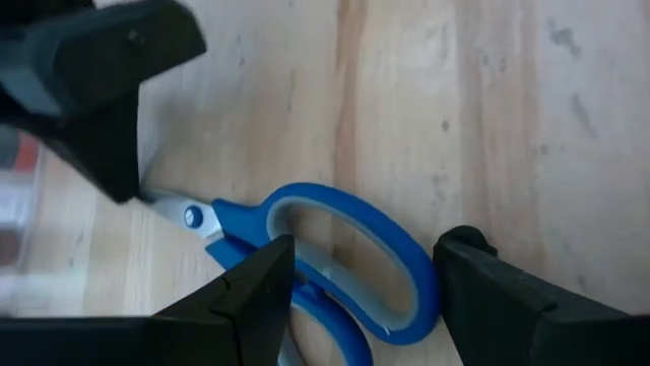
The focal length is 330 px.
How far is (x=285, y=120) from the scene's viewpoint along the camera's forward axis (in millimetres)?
138

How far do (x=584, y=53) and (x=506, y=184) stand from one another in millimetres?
39

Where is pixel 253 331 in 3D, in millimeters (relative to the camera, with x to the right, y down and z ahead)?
(-15, 30, 68)

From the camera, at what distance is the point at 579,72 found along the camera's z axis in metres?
0.086

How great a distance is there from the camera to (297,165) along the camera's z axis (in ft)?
0.437

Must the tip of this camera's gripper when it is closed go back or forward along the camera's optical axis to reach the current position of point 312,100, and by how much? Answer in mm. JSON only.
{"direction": "forward", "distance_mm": 22}

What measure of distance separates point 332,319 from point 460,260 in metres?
0.049

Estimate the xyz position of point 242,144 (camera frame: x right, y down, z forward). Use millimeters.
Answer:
(-39, -19, 151)

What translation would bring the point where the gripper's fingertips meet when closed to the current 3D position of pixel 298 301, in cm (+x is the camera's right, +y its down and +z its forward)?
(-2.1, 2.1, 0.6)

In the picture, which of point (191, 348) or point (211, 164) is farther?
point (211, 164)

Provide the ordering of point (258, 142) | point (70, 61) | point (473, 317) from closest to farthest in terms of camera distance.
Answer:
point (473, 317) → point (70, 61) → point (258, 142)

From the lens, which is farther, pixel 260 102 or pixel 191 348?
pixel 260 102

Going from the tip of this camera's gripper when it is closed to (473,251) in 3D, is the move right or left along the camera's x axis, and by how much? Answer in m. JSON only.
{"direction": "right", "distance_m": 0.029}

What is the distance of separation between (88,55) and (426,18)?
0.109 m

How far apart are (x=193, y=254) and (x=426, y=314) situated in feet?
0.383

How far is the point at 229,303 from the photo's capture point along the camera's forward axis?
0.062 metres

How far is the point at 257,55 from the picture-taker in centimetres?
14.9

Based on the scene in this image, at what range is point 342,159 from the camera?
123mm

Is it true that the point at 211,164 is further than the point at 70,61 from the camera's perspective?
Yes

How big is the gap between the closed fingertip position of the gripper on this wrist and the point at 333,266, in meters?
0.012

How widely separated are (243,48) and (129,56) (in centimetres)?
5.7

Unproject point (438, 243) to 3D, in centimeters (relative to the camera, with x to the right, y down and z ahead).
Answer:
(3.3, 1.7, 9.7)

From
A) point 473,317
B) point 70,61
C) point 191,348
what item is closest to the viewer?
point 191,348

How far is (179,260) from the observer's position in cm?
16.7

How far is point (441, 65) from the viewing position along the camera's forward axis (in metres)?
0.106

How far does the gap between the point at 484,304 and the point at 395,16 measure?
9.6cm

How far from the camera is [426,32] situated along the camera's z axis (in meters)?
0.109
